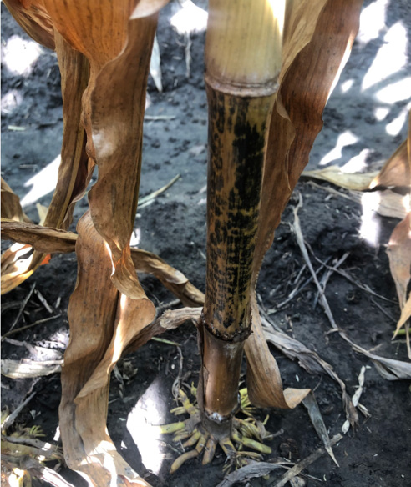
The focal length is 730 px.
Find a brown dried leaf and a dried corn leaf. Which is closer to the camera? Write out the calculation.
Brown dried leaf: at (309, 363), depth ~ 49.5 cm
Dried corn leaf: at (95, 360), depth ~ 42.7 cm
Depths: 42.7 < 49.5
Answer: dried corn leaf
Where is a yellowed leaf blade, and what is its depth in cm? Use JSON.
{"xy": [266, 372], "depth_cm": 41.6}
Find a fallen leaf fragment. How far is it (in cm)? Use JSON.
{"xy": [342, 178], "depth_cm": 64.8}
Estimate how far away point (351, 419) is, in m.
0.473
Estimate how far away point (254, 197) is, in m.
0.317
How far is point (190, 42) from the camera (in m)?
0.885
